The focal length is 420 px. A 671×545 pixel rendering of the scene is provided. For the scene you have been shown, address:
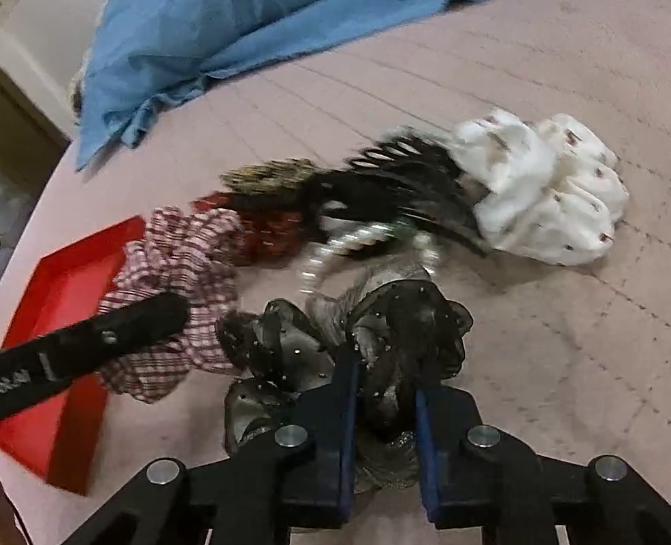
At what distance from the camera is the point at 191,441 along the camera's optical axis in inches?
8.56

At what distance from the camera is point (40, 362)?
0.333ft

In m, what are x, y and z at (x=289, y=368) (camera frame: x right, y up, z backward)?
(-0.015, -0.032, -0.136)

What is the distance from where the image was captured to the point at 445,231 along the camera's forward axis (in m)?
0.191

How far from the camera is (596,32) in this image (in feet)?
0.743

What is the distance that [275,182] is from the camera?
0.248 meters

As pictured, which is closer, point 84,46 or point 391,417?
point 391,417

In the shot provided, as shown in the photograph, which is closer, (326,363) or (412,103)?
(326,363)

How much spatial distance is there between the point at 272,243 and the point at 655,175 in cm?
21.8

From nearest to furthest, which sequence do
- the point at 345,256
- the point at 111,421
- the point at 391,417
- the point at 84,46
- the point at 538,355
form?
the point at 391,417
the point at 538,355
the point at 345,256
the point at 111,421
the point at 84,46

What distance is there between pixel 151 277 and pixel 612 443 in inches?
7.62

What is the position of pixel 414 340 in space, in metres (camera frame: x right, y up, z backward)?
(0.020, -0.018, -0.106)

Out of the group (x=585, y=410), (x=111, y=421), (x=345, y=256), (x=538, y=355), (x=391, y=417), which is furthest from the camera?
(x=111, y=421)

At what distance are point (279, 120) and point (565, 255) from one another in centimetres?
29.0

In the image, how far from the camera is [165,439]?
8.93 inches

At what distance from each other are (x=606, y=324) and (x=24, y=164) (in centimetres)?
144.4

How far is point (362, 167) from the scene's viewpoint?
214 mm

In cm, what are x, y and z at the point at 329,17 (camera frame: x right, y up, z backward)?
(-1.3, 29.3, -41.9)

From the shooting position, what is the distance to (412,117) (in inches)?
10.77

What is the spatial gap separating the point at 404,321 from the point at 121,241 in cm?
34.3

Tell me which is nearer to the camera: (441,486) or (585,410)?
(441,486)

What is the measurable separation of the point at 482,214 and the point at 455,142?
4.2 cm

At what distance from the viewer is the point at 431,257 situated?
0.204m
